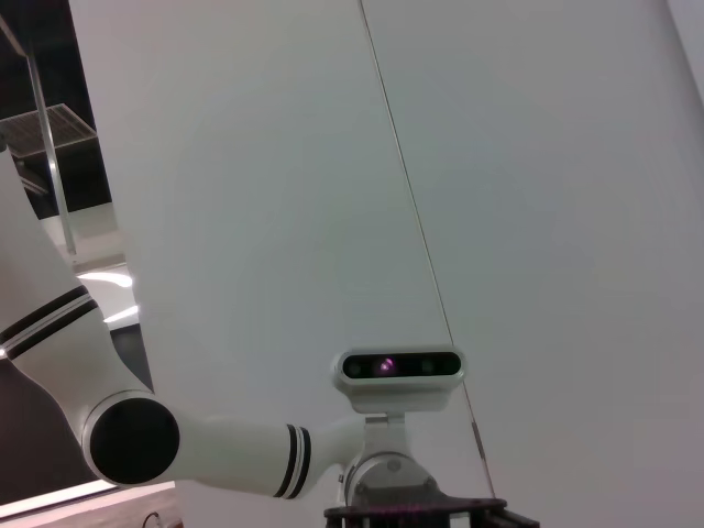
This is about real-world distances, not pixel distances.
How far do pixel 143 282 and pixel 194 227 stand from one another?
101 millimetres

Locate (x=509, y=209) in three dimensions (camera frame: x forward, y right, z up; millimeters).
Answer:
(857, 193, 72)

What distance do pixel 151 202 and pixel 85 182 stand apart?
5.528 metres

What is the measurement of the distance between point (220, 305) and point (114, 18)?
42.8 centimetres

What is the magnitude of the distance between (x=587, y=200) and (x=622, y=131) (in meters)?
0.097

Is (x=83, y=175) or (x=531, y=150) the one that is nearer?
(x=531, y=150)

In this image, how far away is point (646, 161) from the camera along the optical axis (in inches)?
33.21

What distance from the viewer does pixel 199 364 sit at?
88.4cm

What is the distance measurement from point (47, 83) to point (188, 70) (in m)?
5.131

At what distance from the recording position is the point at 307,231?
0.882m

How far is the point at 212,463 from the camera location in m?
0.491

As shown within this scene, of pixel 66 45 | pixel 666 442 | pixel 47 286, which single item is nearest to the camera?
pixel 47 286

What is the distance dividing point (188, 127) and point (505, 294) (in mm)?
480

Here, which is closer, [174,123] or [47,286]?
[47,286]

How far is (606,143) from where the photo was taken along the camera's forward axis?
850 mm

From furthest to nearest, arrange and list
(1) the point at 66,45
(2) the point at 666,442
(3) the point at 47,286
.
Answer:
(1) the point at 66,45, (2) the point at 666,442, (3) the point at 47,286

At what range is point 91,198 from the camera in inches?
234.10

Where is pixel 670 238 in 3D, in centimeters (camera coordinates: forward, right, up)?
(83.5, 38.6, 3.4)

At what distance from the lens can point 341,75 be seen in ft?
2.927

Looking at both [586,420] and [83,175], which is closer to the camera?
[586,420]

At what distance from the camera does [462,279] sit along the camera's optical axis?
0.857 meters

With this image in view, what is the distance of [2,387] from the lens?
188.19 inches

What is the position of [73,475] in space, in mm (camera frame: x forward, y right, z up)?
(4687, -1995, -1465)
